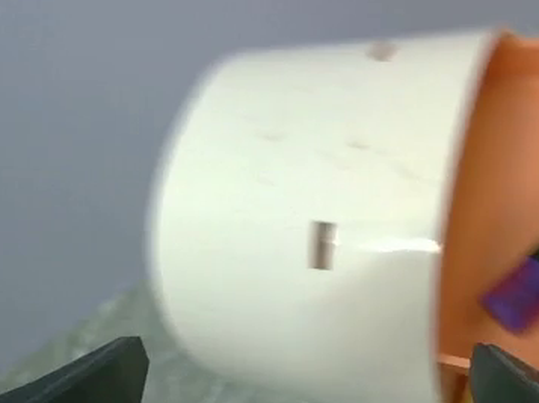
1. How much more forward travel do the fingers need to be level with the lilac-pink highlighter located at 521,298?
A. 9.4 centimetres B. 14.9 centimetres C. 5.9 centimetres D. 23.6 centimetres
A.
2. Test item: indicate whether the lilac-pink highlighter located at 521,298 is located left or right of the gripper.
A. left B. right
B.
